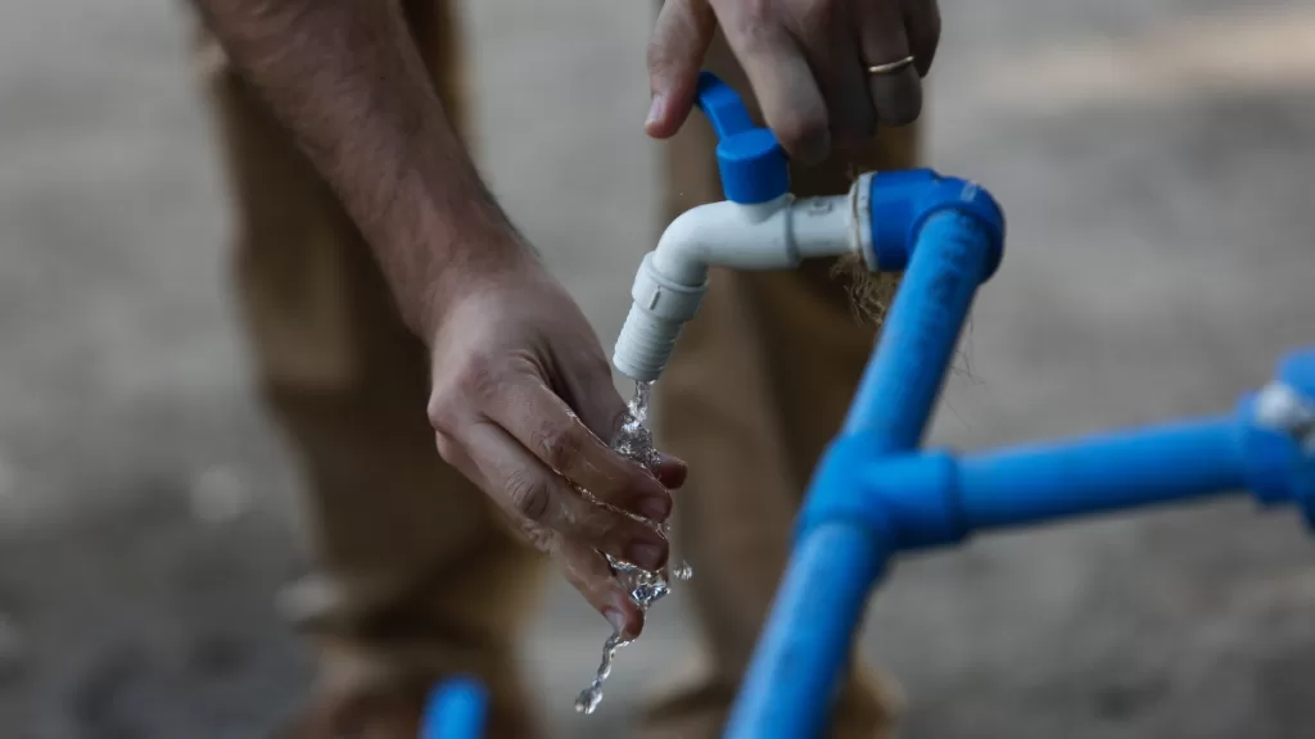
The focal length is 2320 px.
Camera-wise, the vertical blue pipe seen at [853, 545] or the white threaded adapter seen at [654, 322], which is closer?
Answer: The vertical blue pipe is closer to the camera.
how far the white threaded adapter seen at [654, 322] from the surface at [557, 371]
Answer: Close to 0.066 metres.
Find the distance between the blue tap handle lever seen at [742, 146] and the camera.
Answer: About 0.845 metres.
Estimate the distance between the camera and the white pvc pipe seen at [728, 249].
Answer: Around 0.861 metres.
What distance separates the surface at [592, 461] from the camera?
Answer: 0.869 metres, roughly.
